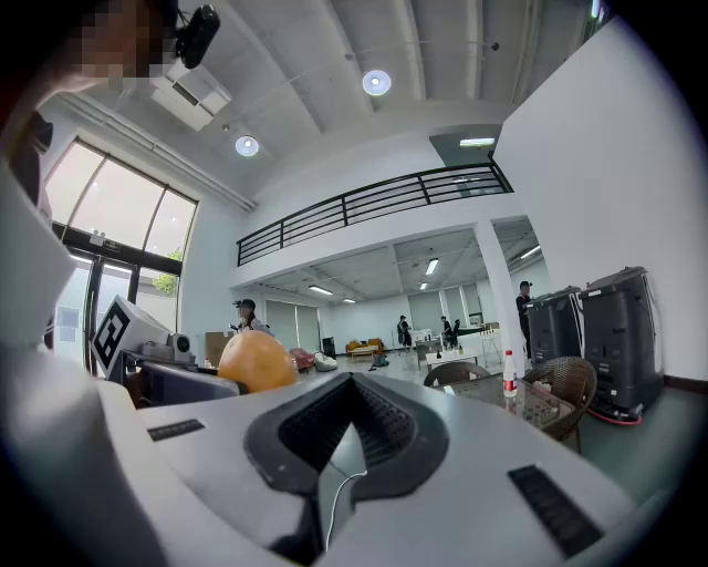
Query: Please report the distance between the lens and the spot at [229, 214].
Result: 355.8cm
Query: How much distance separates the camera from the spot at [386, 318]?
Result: 597.6cm
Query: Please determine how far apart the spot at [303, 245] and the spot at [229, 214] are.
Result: 271.0cm
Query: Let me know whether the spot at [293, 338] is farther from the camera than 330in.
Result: No
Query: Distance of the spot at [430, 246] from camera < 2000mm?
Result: No
